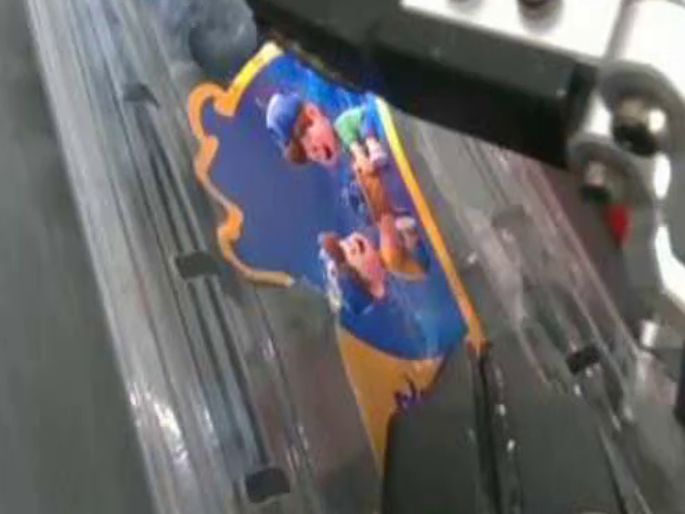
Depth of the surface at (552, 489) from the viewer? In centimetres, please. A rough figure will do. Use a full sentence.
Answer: In this image, the depth of the surface at (552, 489) is roughly 9 centimetres.
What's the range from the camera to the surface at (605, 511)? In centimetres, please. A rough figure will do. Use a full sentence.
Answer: The camera is separated from the surface at (605, 511) by 9 centimetres.
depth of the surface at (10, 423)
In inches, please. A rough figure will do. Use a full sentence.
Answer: The distance from the camera to the surface at (10, 423) is 5 inches.
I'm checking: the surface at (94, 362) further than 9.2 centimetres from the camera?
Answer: yes
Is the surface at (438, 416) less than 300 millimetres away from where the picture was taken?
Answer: yes
